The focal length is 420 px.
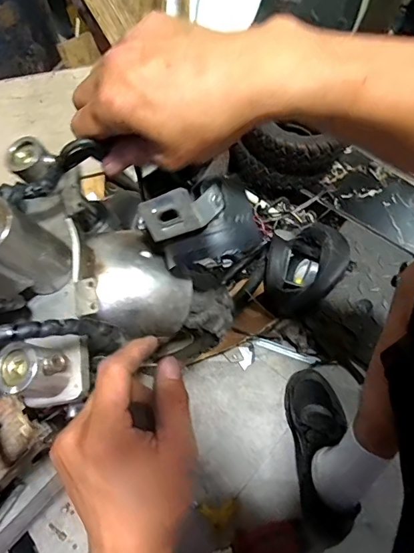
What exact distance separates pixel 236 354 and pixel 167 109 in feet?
2.371

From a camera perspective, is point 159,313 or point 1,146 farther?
point 1,146

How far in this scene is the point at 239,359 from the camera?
91.7 centimetres

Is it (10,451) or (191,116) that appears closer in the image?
(191,116)

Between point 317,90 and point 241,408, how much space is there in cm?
73.6

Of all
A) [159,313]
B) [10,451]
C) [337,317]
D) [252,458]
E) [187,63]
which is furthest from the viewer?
[337,317]

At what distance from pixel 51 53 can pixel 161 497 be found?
40.98 inches

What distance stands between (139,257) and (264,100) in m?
0.181

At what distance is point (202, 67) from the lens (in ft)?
0.826

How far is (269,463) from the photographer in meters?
0.822

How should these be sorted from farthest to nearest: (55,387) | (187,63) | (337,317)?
(337,317) > (55,387) > (187,63)

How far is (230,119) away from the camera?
0.848 ft

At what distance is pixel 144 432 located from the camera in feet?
0.926

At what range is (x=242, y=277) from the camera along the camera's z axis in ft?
3.266

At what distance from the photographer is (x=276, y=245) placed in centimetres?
93.5

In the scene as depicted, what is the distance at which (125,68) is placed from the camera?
0.259m

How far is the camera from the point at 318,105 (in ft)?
0.828

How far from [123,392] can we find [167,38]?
0.230 m

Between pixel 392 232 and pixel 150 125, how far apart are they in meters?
0.876

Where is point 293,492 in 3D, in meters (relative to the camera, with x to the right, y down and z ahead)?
(0.160, 0.401, 0.801)

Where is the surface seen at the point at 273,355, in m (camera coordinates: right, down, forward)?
(0.144, 0.171, 0.928)

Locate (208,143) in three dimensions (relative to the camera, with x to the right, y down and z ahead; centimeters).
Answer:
(0.0, -8.6, 27.1)

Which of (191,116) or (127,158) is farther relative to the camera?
(127,158)
